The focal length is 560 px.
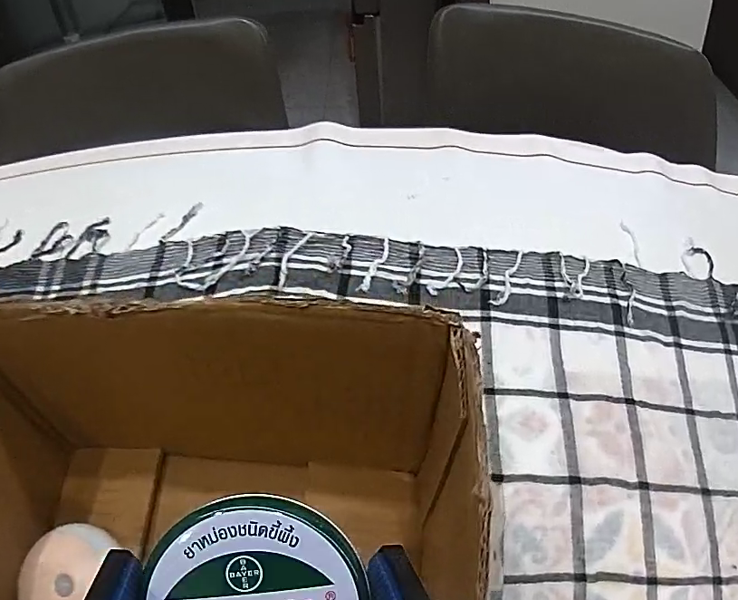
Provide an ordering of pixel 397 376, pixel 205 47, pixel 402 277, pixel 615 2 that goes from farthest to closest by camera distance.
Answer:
pixel 615 2 > pixel 205 47 > pixel 402 277 > pixel 397 376

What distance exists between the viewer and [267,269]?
1.396 ft

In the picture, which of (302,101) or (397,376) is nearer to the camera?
(397,376)

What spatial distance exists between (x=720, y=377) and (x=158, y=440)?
0.405m

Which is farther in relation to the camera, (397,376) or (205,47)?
(205,47)

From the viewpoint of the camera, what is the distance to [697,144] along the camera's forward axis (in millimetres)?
584

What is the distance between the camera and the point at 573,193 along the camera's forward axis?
0.501m

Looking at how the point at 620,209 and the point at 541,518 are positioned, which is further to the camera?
the point at 620,209

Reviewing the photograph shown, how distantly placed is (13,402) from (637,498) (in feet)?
1.225

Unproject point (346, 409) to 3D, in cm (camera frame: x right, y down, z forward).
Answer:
(-1.0, 5.0, 25.6)

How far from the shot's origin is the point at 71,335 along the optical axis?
0.715 feet

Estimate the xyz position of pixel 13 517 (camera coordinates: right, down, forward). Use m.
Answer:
(-0.191, 0.113, 0.240)

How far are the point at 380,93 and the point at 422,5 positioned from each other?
13.30 inches

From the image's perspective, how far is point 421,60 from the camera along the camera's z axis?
154.2cm

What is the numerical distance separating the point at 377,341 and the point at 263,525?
0.120 meters

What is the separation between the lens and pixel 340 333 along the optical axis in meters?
0.211

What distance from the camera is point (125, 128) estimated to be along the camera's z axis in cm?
57.2

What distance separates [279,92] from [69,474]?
0.426 meters

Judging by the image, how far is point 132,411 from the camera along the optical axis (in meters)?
0.271

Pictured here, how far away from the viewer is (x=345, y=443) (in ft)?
0.925

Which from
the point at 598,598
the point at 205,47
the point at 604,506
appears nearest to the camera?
the point at 598,598

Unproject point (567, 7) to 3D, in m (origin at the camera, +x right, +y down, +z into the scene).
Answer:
(0.506, -0.721, 1.168)

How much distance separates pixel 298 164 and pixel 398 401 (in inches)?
13.09
